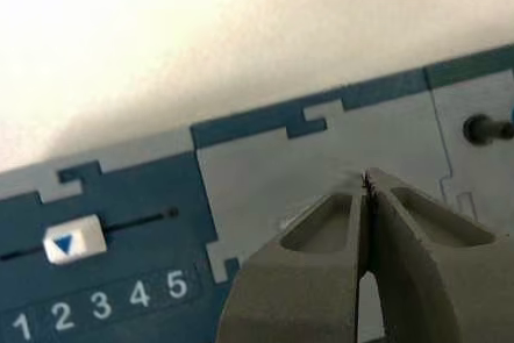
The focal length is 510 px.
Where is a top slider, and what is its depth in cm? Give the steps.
Pixel: (72, 243)
Edges: (44, 249), (101, 232)
Size in pixels = √((101 - 44)² + (249 - 232)²) = 59 px
True size ≈ 2.2 cm
Depth = focal length · true size / size in pixels = 510 · 2.2 / 59 = 19.0 cm
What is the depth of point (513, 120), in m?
0.21
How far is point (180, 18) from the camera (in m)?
0.29
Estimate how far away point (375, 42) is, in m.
0.30
